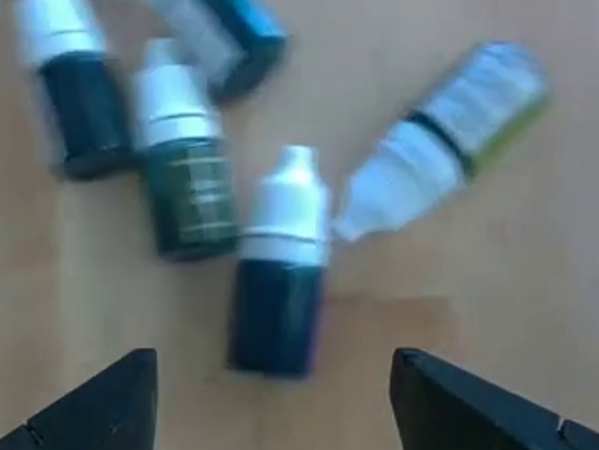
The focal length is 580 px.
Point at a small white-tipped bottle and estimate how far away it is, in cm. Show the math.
Location: (284, 249)
Edge pixels: (267, 373), (300, 147)
Span in the image = √((300 - 267)² + (373 - 147)²) = 228 px
Actual span ≈ 4.9 cm
Distance = focal length · actual span / span in the image = 580 · 4.9 / 228 = 12.5 cm
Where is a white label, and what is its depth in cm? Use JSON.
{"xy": [193, 24], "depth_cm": 12.7}
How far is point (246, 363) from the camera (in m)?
0.123
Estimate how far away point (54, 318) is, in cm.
14.0
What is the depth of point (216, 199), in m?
0.123
